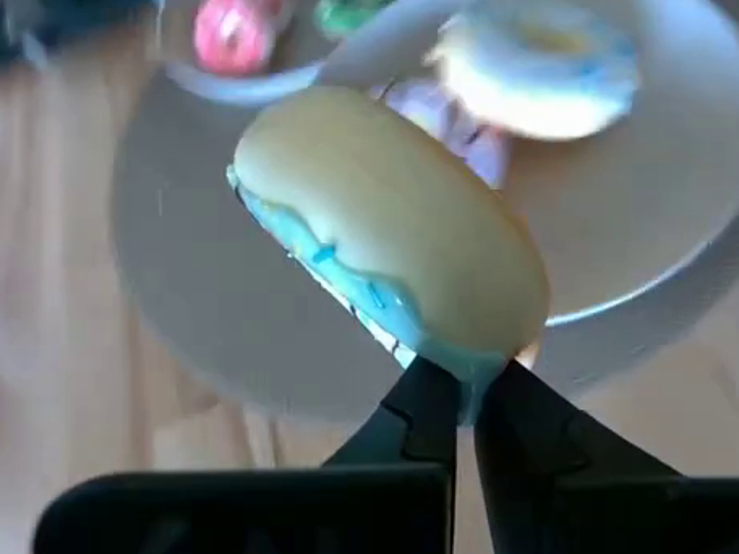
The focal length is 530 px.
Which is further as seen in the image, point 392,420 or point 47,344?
point 47,344

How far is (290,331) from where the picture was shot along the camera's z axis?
0.826 feet

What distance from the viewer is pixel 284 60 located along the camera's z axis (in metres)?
0.345

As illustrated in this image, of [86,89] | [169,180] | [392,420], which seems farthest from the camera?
[86,89]

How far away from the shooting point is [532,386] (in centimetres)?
8.2

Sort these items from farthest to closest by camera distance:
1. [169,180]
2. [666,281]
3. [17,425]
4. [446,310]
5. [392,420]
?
1. [169,180]
2. [17,425]
3. [666,281]
4. [446,310]
5. [392,420]

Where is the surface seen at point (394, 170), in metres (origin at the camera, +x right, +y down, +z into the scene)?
(0.005, -0.020, 0.098)

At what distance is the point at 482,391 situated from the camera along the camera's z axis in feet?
0.277

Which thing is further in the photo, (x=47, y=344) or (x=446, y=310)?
(x=47, y=344)

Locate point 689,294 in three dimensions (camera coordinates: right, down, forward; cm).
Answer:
(13.1, 0.7, 20.1)

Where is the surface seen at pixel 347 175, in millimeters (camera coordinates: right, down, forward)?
(-4, -19, 99)

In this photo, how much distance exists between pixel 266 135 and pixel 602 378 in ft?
0.522

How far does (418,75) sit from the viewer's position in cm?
28.7

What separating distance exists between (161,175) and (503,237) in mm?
290

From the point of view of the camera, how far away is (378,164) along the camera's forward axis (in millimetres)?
99

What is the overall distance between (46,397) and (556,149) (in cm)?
28.2

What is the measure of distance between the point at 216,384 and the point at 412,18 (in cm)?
22.2

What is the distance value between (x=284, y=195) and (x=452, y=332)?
4.2 centimetres

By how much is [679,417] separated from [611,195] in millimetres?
97

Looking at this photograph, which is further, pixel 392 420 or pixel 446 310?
pixel 446 310

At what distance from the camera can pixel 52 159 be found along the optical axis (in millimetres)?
384

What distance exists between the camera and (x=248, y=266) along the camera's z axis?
27.8cm

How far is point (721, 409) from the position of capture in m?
0.179
